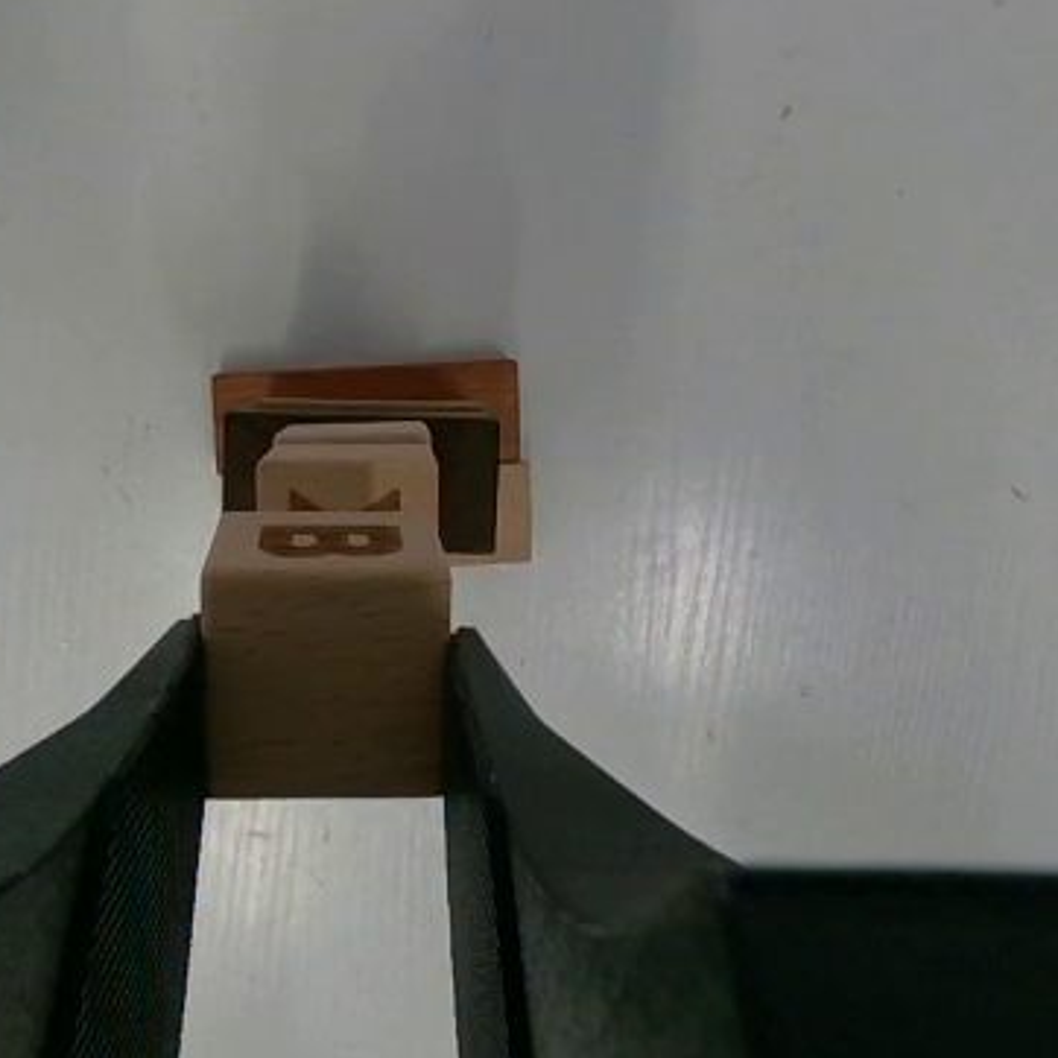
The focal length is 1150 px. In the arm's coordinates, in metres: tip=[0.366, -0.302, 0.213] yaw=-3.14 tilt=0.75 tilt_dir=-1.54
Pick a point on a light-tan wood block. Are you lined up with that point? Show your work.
Light-tan wood block: pixel (322, 664)
Where the gripper would land if it went straight down: (330, 645)
Gap right in the image ≈ 0.000 m
Gap up in the image ≈ 0.001 m
Image right, in the arm's axes = (cos(yaw), sin(yaw)) = (cos(-3.14), sin(-3.14)) = (-1.000, -0.002)
Image up, in the arm's axes = (-sin(yaw), cos(yaw)) = (0.002, -1.000)
Move = gap right × image right + gap up × image up = 0.000 × (-1.000, -0.002) + 0.001 × (0.002, -1.000) = (0.000, -0.001) m
New position = tip + move = (0.366, -0.302) + (0.000, -0.001) = (0.366, -0.303) m
Distance to move = √(0.000² + (-0.001)²) = 0.001 m
Lined up (within 0.02 m)? 0.001 < 0.02, so yes
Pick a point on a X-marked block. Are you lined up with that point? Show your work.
X-marked block: pixel (337, 480)
Where the gripper would land if it went straight down: (330, 645)
Gap right in the image ≈ -0.002 m
Gap up in the image ≈ 0.018 m
Image right, in the arm's axes = (cos(yaw), sin(yaw)) = (cos(-3.14), sin(-3.14)) = (-1.000, -0.002)
Image up, in the arm's axes = (-sin(yaw), cos(yaw)) = (0.002, -1.000)
Move = gap right × image right + gap up × image up = -0.002 × (-1.000, -0.002) + 0.018 × (0.002, -1.000) = (0.002, -0.018) m
New position = tip + move = (0.366, -0.302) + (0.002, -0.018) = (0.368, -0.320) m
Distance to move = √(0.002² + (-0.018)²) = 0.018 m
Lined up (within 0.02 m)? 0.018 < 0.02, so yes
